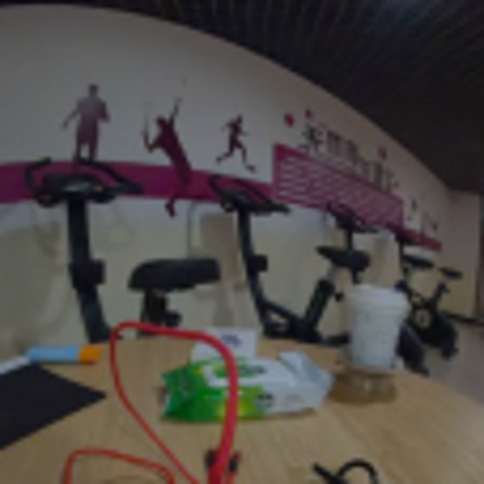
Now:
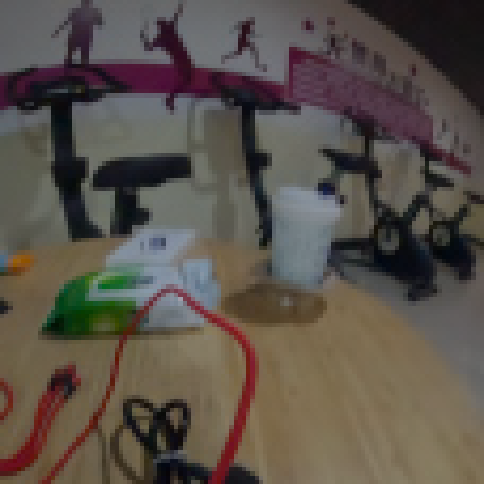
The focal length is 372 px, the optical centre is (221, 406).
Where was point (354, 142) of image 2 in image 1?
[337, 236]
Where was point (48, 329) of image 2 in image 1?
[172, 413]
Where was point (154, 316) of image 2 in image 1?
[278, 400]
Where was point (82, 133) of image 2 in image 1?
[96, 235]
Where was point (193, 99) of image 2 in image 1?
[191, 204]
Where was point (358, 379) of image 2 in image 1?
[449, 437]
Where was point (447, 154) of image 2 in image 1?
[419, 235]
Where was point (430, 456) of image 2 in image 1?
out of view
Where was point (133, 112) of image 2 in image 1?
[138, 216]
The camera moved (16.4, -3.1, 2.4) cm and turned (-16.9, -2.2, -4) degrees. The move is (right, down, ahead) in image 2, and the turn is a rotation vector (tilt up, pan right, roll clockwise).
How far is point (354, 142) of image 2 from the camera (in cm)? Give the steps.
Same point in image 1: (337, 236)
Lens distortion: too large to triangulate
Estimated depth ≈ 252.7 cm
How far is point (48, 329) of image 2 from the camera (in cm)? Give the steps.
Same point in image 1: (172, 413)
Lens distortion: too large to triangulate
Estimated depth ≈ 40.6 cm
